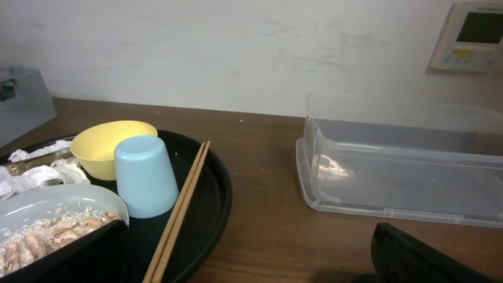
Query: How far is the round black tray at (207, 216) from the end of the gripper fingers?
A. 0.244 metres
B. 0.760 metres
C. 0.431 metres
Result: A
Query: Tell me the horizontal and vertical moves to align the end effector with the food at (42, 237).
A. left 0.223 metres, then up 0.136 metres
B. left 0.223 metres, then down 0.136 metres
C. right 0.223 metres, then down 0.136 metres
D. right 0.223 metres, then up 0.136 metres
Result: B
Query: Where's the wooden chopstick at (154, 262) relative to the claw, left or right?
A. left
B. right
Result: A
